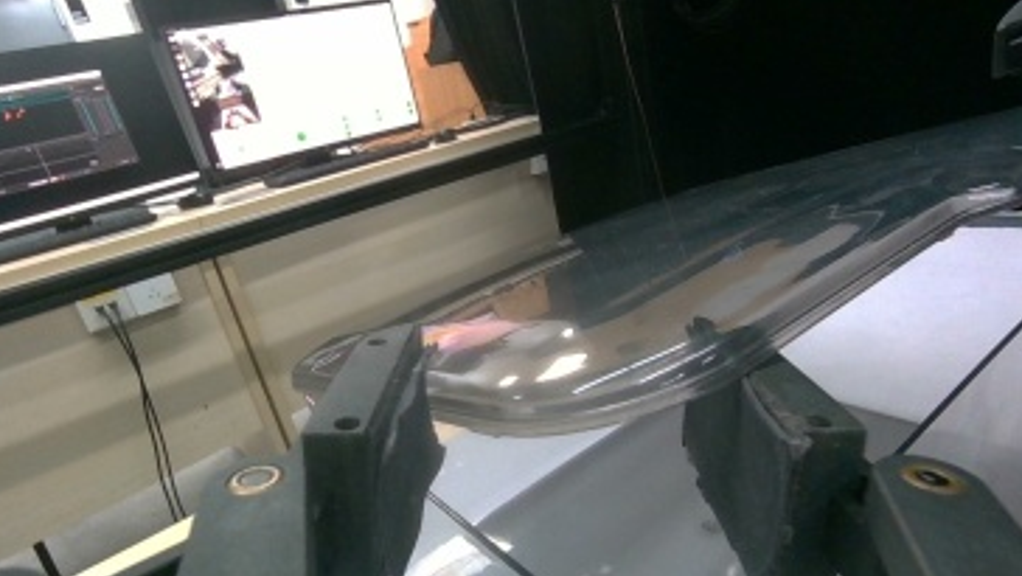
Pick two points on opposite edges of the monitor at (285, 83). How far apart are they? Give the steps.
True size ≈ 59.2 cm
Endpoints: (183, 109), (401, 55)
Size in pixels = √((401 - 183)² + (109 - 55)²) = 225 px
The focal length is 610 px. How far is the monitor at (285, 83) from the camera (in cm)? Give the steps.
Depth = focal length × true size / size in pixels = 610 × 59.2 / 225 = 160.5 cm
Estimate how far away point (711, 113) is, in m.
1.368
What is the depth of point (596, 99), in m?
1.369
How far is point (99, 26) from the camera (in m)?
3.428
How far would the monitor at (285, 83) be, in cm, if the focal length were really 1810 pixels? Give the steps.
Depth = focal length × true size / size in pixels = 1810 × 59.2 / 225 = 476.2 cm
